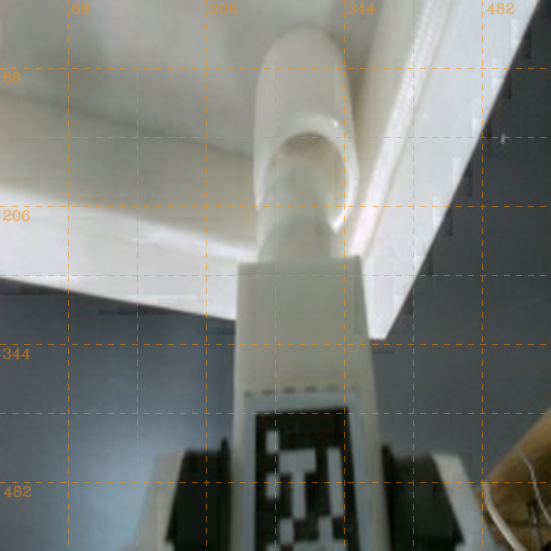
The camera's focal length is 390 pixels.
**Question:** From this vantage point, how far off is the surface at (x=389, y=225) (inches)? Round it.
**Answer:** 5 inches

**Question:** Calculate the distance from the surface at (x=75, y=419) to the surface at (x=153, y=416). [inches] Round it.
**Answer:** 2 inches

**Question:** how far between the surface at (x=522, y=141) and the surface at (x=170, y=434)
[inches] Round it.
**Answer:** 9 inches

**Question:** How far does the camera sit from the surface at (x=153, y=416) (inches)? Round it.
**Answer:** 10 inches

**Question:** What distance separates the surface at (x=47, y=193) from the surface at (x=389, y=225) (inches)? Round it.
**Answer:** 4 inches

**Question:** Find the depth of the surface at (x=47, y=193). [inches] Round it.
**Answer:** 5 inches

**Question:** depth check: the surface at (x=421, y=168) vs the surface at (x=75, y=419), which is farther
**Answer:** The surface at (x=75, y=419)

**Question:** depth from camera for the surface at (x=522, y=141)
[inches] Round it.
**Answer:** 6 inches

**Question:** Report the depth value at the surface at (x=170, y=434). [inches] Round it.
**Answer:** 10 inches

